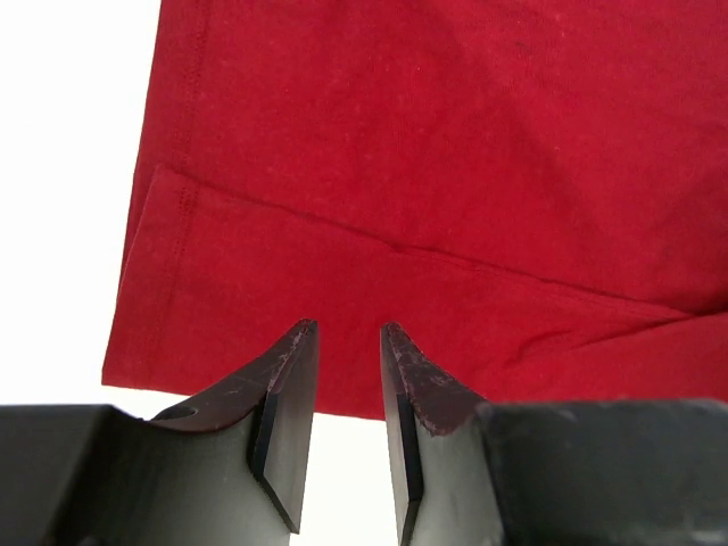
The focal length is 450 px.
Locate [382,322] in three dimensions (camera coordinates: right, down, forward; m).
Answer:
(0.010, 0.027, 0.282)

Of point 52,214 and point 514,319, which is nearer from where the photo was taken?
point 52,214

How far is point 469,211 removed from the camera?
285mm

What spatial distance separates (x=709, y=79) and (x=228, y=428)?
0.382 metres

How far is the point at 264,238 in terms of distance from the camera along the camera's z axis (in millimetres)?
263

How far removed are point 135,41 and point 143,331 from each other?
16.1 centimetres

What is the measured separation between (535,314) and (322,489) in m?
0.183

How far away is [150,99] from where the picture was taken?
246 millimetres

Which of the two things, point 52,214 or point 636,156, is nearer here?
point 52,214

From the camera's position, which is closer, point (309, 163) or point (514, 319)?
point (309, 163)

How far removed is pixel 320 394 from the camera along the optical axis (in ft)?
0.922

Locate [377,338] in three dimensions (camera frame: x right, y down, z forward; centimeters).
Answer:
(0.6, 3.7, 28.3)

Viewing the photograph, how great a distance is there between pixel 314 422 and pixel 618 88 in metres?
0.296

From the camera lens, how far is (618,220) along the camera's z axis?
0.302 metres

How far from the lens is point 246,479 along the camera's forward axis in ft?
0.209

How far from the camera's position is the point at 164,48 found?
0.800ft

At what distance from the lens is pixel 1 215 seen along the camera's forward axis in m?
0.241

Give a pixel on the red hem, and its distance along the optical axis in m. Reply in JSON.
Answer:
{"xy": [228, 341], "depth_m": 0.266}
